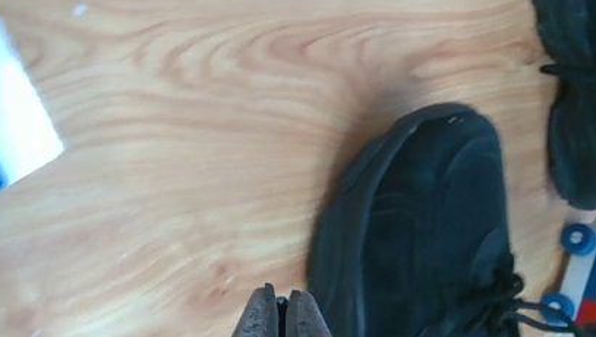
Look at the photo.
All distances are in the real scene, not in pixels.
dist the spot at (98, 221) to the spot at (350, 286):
13.1 centimetres.
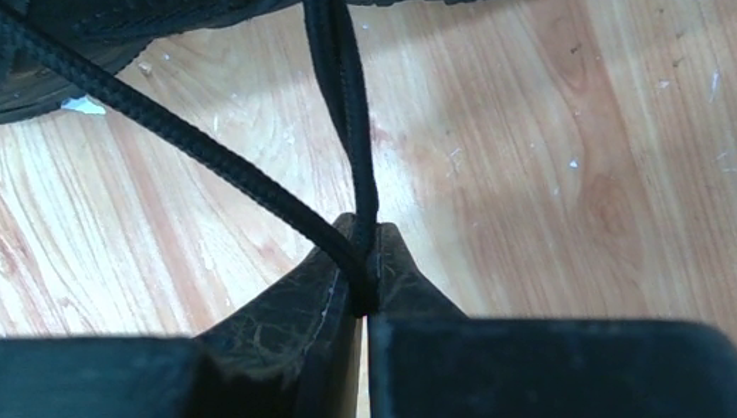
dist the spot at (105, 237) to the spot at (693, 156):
18.6 centimetres.
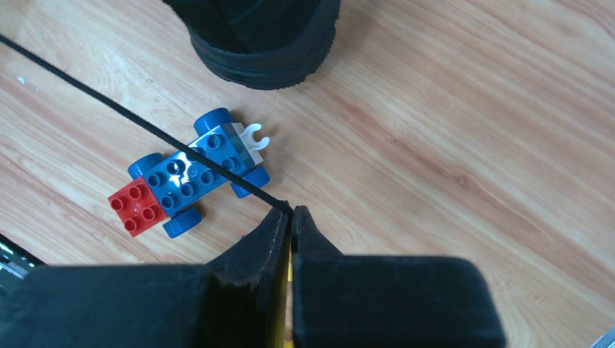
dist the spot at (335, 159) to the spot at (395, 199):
5.2 centimetres.
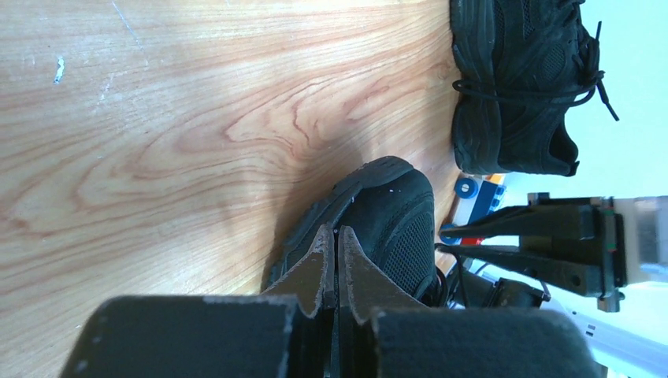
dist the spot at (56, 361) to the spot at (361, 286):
11.4 centimetres.
